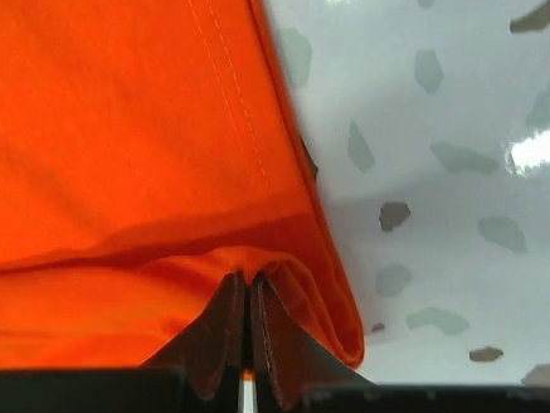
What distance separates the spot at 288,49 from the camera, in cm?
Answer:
14.4 cm
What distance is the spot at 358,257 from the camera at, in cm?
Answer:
16.4 cm
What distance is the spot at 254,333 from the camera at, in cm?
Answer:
9.6 cm
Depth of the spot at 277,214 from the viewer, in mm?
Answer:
162 mm
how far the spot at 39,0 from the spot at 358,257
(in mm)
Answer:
133 mm
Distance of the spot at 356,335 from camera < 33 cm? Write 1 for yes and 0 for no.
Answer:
1
